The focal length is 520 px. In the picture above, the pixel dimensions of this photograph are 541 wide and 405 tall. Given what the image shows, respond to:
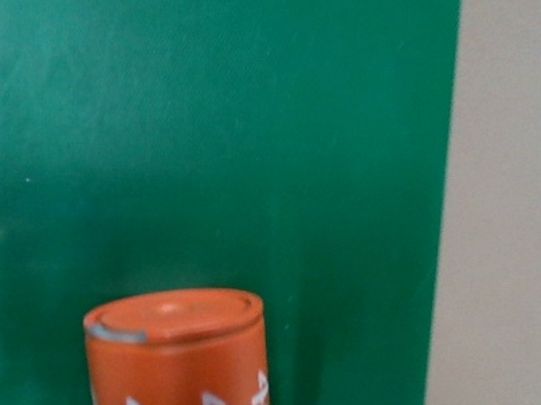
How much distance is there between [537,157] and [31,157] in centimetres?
23.0

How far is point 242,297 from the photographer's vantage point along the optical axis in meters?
0.13

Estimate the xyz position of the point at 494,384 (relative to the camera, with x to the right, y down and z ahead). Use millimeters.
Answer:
(111, 91, 260)

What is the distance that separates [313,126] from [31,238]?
0.273 ft

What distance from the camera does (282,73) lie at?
148 mm

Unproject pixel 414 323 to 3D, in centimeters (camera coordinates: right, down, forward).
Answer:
(4.3, 3.7, 15.9)

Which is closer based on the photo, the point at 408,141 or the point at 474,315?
the point at 408,141

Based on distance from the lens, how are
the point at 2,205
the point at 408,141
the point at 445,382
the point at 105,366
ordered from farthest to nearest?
the point at 445,382 > the point at 408,141 > the point at 2,205 > the point at 105,366

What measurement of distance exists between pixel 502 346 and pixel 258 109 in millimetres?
191

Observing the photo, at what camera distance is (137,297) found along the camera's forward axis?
138mm

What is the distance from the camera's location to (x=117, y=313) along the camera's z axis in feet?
0.40

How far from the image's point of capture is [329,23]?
0.15 meters

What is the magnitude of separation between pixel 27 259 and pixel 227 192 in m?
0.06

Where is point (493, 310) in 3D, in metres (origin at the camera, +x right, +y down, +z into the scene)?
(0.108, 0.053, 0.259)

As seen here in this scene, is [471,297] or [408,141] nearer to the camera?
[408,141]

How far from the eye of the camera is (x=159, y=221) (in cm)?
14.2

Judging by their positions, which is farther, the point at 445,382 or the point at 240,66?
the point at 445,382

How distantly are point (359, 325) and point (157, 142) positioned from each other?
0.08m

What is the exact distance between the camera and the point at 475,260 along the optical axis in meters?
0.26

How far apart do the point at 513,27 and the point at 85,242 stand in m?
0.22

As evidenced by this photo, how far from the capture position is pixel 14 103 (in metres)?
0.13

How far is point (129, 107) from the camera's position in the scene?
0.455 feet

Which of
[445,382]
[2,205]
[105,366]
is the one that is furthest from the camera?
[445,382]
